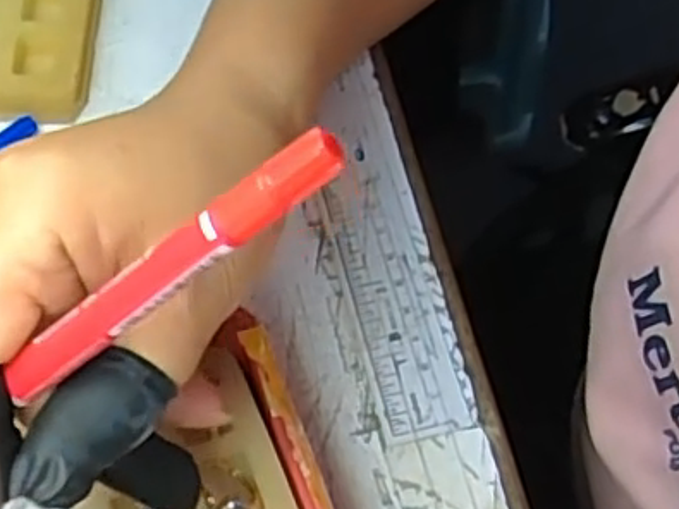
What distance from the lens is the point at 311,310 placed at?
31.7 cm

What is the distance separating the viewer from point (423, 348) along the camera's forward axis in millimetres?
312

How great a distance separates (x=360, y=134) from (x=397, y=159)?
0.053 ft

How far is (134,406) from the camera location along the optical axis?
19.8 cm

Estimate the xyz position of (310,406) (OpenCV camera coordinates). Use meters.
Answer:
(-0.009, 0.047, 0.302)

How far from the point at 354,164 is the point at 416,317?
62 millimetres

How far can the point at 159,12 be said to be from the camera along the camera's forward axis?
36.5 cm

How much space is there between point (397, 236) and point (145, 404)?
0.149 m

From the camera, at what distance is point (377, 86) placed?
358 mm

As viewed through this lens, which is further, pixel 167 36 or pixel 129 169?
pixel 167 36

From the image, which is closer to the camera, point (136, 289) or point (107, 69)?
point (136, 289)

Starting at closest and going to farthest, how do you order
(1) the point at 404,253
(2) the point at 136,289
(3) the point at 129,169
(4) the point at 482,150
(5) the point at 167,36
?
(2) the point at 136,289, (3) the point at 129,169, (1) the point at 404,253, (5) the point at 167,36, (4) the point at 482,150

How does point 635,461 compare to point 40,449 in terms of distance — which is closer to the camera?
point 40,449

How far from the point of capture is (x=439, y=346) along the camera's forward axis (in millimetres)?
313

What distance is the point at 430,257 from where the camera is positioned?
0.328 meters

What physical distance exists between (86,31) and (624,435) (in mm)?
233

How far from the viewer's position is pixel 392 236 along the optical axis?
330 mm

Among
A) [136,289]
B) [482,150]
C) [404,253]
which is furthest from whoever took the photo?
[482,150]

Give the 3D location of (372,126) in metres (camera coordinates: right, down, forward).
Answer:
(0.012, -0.046, 0.351)

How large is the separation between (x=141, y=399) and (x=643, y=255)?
0.564ft

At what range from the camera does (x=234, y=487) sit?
274mm

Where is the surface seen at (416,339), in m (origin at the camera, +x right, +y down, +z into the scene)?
(0.025, 0.027, 0.314)

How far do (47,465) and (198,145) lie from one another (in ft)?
0.259
